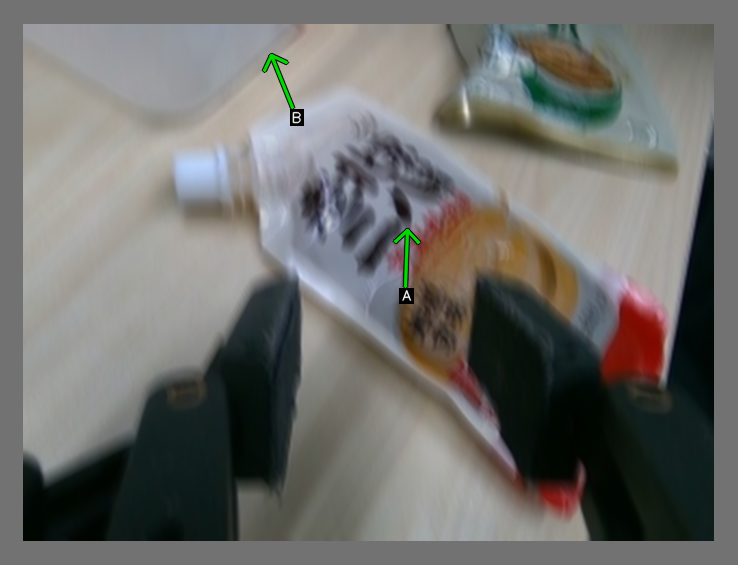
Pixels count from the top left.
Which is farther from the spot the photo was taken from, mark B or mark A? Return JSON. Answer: {"estimate": "mark B"}
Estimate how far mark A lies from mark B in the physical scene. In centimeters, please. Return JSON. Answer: {"estimate_cm": 11.2}
